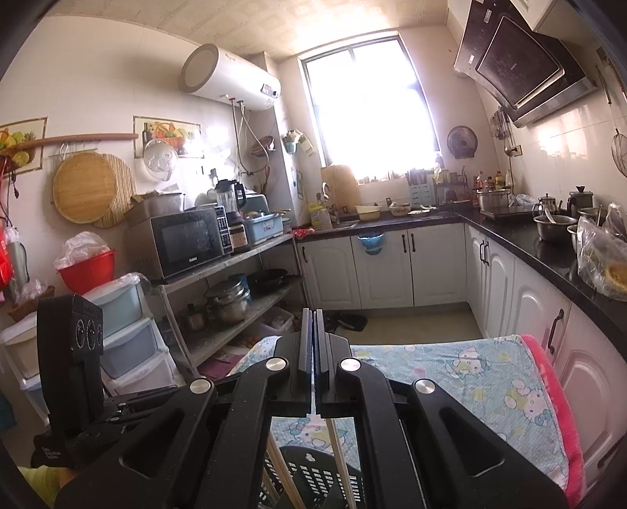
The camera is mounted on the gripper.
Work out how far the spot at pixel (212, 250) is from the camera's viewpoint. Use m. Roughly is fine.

1.13 m

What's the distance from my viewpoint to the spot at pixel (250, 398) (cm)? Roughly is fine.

6 cm

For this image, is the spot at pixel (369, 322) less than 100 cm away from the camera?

No

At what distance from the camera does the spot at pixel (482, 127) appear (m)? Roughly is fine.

1.49 m

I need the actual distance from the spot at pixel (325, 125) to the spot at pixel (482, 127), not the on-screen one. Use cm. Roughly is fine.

155 cm

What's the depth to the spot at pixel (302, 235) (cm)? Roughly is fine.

182 cm

